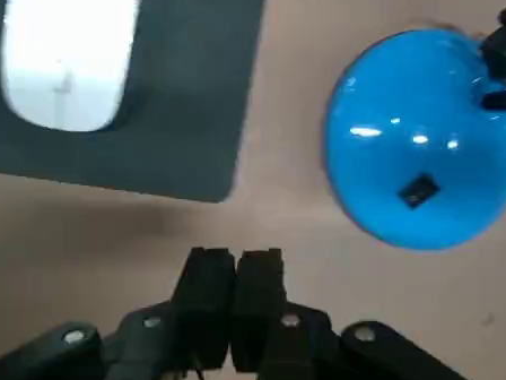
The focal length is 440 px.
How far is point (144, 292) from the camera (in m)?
0.247
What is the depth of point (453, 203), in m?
0.276
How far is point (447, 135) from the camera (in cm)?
27.2
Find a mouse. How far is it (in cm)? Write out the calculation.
Location: (72, 18)
Edge pixels: (6, 7), (135, 31)
Apparent span = sqrt((135 - 6)^2 + (31 - 7)^2) = 131 px
Physical span: about 6.2 cm
Depth = focal length * physical span / apparent span = 440 * 6.2 / 131 = 20.8 cm
